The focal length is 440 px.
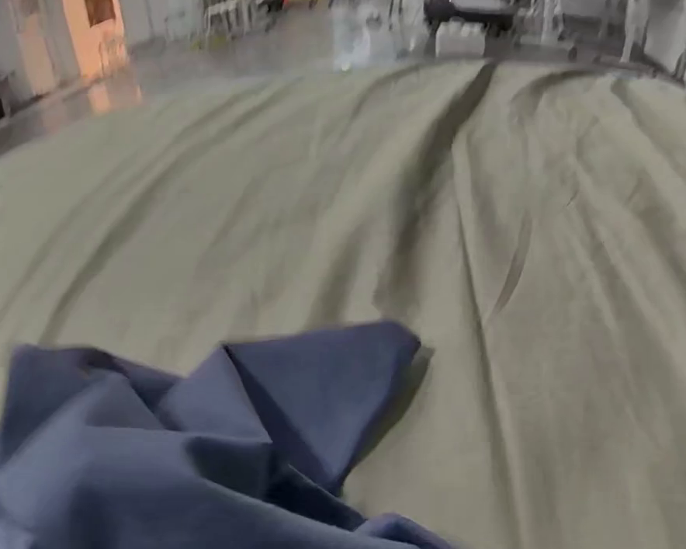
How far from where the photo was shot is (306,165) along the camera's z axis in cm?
33.7

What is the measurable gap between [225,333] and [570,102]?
42.0 centimetres

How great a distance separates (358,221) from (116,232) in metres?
0.189

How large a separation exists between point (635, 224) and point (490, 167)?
10.9cm

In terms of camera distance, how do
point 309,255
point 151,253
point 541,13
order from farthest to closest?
point 541,13 > point 151,253 > point 309,255

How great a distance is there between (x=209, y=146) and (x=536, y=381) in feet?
1.217

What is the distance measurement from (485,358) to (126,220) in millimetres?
289

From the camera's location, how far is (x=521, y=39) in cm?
306.5

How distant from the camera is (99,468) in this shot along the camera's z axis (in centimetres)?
11.1

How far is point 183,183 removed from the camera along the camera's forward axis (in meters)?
0.356

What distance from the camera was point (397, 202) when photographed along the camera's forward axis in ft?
0.897

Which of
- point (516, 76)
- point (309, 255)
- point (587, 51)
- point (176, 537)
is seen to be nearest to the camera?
point (176, 537)

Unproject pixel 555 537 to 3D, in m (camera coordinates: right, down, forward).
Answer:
(0.065, 0.081, 0.108)

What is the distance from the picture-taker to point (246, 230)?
276 millimetres

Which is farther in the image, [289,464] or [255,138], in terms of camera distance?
[255,138]

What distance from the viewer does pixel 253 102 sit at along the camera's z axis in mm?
515

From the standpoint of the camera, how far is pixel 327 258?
23.8 cm

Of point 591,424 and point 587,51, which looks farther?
point 587,51

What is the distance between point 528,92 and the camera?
0.447 m

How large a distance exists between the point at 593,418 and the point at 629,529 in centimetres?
4.6

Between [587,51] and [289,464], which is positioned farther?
[587,51]

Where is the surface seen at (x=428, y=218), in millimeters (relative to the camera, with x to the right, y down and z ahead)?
(48, -33, 255)

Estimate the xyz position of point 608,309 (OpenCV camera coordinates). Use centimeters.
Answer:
(12.2, 1.2, 18.0)
